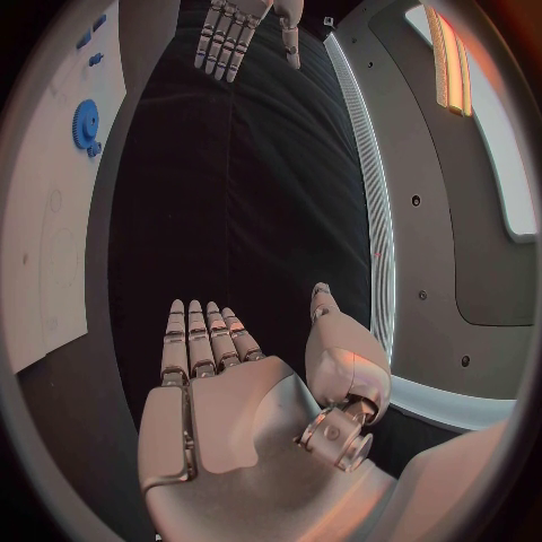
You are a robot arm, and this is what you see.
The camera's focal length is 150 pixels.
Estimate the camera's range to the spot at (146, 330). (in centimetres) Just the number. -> 40.0
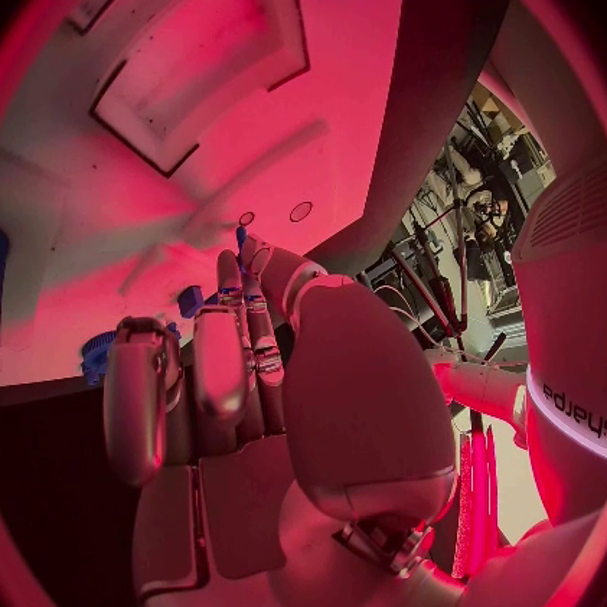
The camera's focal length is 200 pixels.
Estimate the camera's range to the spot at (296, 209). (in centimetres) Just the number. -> 16.0
